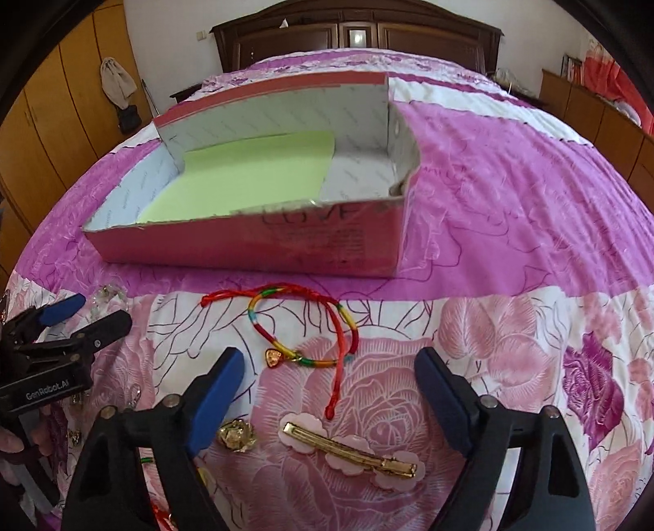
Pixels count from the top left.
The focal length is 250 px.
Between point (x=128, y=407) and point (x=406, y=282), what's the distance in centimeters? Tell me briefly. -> Straight-line distance, point (x=128, y=407) to point (x=406, y=282): 18.5 centimeters.
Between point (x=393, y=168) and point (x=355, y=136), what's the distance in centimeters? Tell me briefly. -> Straight-line distance, point (x=393, y=168) to point (x=355, y=136): 5.5 centimeters.
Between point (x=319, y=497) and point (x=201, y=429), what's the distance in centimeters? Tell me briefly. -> Straight-line distance, point (x=319, y=497) to point (x=201, y=429): 5.6 centimeters.
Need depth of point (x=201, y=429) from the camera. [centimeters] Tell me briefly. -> The distance between the lens and point (x=201, y=429) is 6.3 centimeters.
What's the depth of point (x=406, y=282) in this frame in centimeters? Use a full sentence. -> The distance between the camera and point (x=406, y=282) comes out to 13.5 centimeters.
